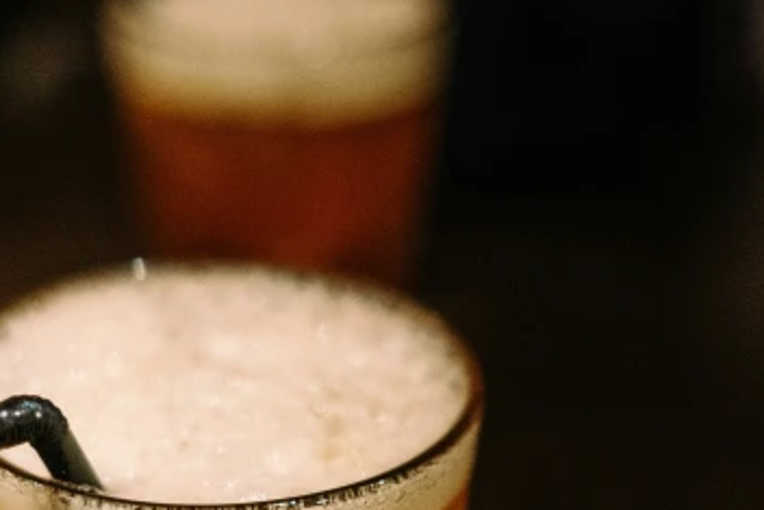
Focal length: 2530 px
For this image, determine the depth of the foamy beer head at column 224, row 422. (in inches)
Approximately 16.9 in.

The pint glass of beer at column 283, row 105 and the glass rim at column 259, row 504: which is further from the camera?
The pint glass of beer.

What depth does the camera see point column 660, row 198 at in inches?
Approximately 28.6 in.

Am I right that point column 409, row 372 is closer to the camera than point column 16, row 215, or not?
Yes.

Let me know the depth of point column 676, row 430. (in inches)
Approximately 23.9 in.

